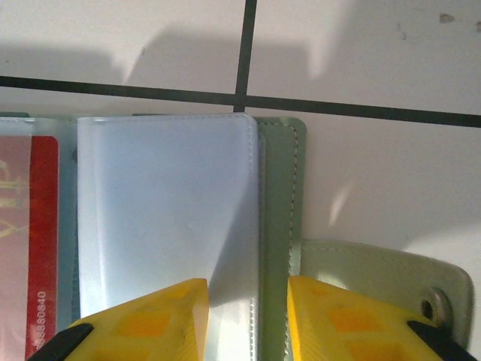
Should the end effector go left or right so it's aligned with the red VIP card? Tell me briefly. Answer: With respect to the fingers, the red VIP card is located on the left.
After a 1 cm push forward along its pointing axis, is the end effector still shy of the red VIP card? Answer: yes
